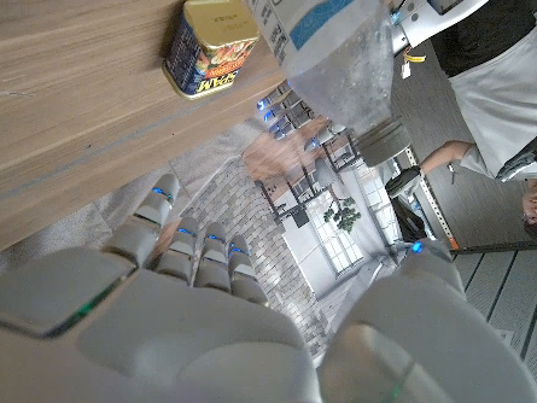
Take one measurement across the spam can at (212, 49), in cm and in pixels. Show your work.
Real span ≈ 8.3 cm
Opposite edges: (175, 36), (243, 60)
Span in pixels = √((243 - 175)² + (60 - 36)²) = 72 px
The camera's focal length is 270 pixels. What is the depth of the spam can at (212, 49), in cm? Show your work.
Distance from the camera = focal length · real span / span in pixels = 270 · 8.3 / 72 = 31.1 cm
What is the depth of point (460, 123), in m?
1.742
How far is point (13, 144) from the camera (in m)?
0.305
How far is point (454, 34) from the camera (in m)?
1.035
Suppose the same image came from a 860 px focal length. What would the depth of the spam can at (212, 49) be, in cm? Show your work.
Distance from the camera = focal length · real span / span in pixels = 860 · 8.3 / 72 = 99.1 cm
